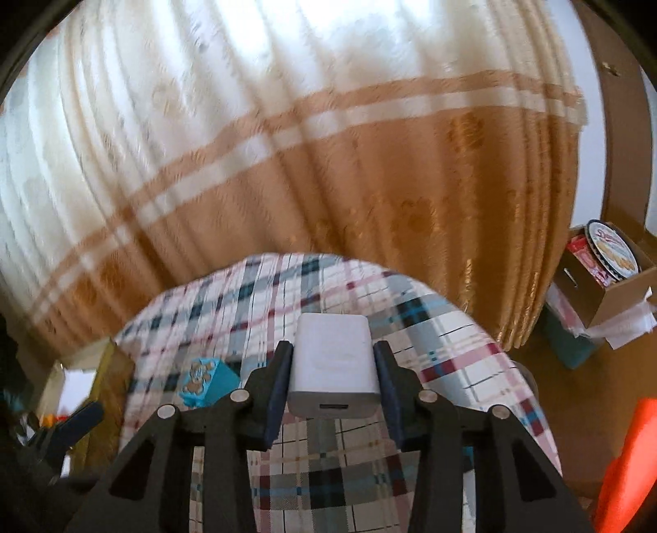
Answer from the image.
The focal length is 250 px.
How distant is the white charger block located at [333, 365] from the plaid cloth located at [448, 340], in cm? 9.4 centimetres
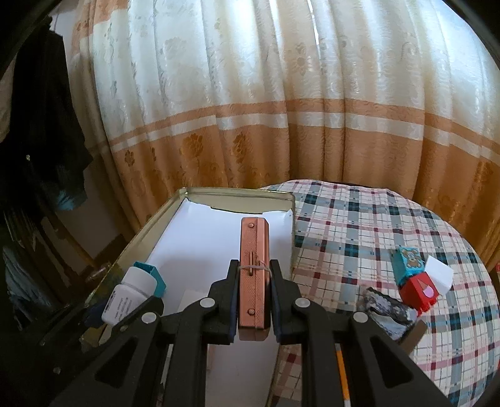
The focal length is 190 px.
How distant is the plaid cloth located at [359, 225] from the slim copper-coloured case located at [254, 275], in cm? 25.0 centimetres
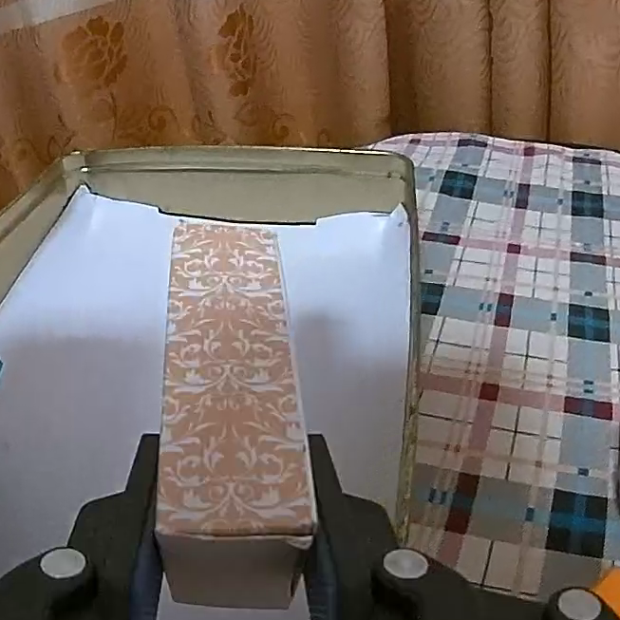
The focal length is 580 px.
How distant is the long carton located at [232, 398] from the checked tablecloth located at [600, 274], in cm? 24.2 centimetres
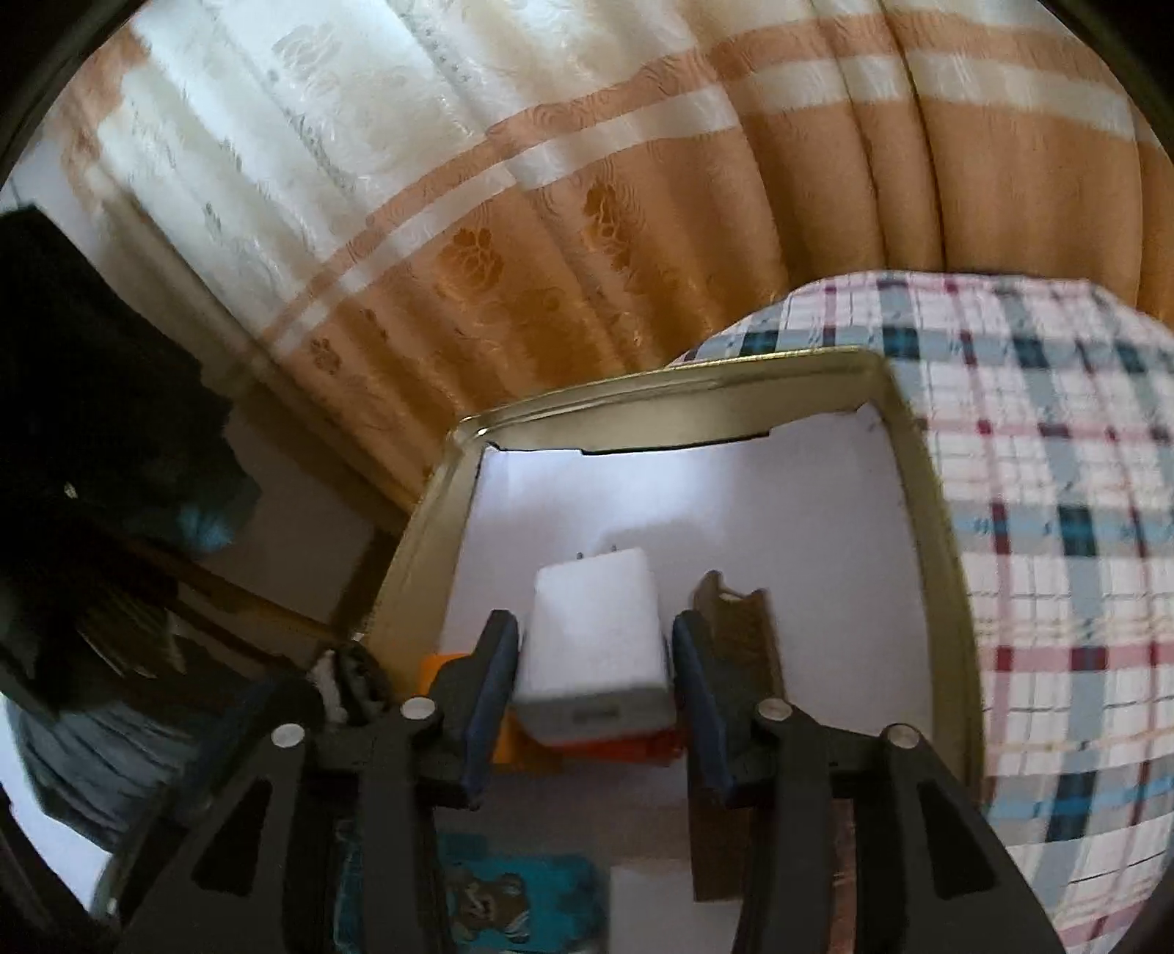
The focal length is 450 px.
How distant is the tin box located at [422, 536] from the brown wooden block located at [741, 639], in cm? 13.8 centimetres
